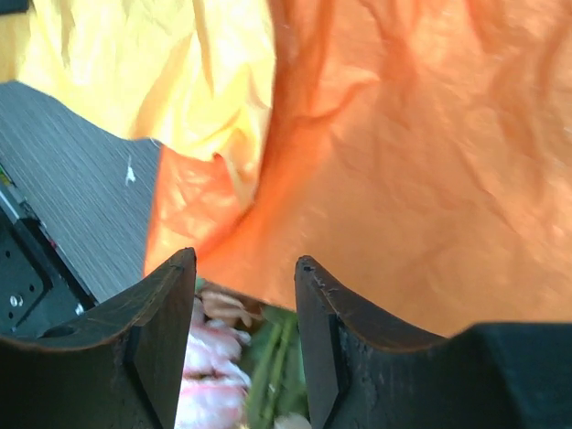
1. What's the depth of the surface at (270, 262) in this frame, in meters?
Measured from the camera, the surface at (270, 262) is 0.201 m away.
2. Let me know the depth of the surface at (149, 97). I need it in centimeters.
The range from the camera to the surface at (149, 97) is 20.5 cm.
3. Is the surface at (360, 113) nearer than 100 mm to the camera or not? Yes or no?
no
